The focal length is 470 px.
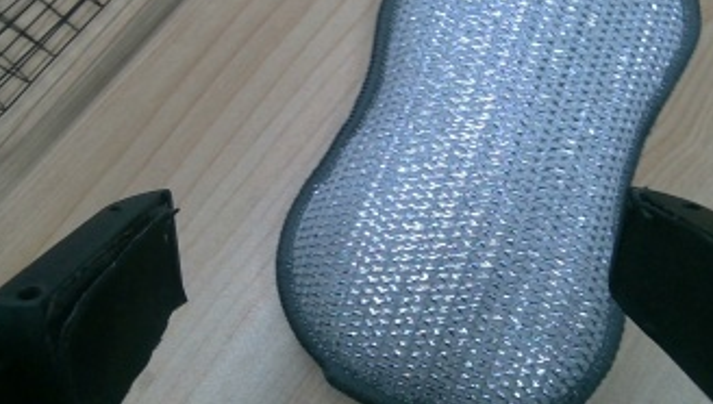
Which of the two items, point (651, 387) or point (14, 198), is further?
point (14, 198)

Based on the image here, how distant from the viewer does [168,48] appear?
0.586 feet

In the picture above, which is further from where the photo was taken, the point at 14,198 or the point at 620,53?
the point at 14,198

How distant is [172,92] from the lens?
0.573 ft

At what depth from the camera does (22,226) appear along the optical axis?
6.66 inches

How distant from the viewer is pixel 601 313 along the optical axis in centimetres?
13.1

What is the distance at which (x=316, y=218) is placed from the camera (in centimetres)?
14.3

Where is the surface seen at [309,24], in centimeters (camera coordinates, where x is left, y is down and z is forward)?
(1.8, -6.7, 17.5)

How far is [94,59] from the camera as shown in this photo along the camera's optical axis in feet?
0.591

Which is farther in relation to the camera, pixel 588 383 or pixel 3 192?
pixel 3 192

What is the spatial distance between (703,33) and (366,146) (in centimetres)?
12.2

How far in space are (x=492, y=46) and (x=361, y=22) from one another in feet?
0.171

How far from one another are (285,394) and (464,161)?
9.0cm

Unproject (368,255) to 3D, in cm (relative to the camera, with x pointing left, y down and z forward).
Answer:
(-0.3, 1.5, 13.7)

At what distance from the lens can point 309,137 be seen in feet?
0.544

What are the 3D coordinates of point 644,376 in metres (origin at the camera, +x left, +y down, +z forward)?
(-0.083, 0.051, 0.140)

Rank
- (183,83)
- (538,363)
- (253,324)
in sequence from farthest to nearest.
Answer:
(183,83) > (253,324) > (538,363)

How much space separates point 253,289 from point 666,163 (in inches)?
5.49

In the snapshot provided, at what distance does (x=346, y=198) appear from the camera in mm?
142

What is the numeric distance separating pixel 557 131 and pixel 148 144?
0.140m

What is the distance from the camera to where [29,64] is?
0.596 ft

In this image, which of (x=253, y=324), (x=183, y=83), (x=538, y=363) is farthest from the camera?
(x=183, y=83)

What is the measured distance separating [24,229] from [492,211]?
0.164 meters
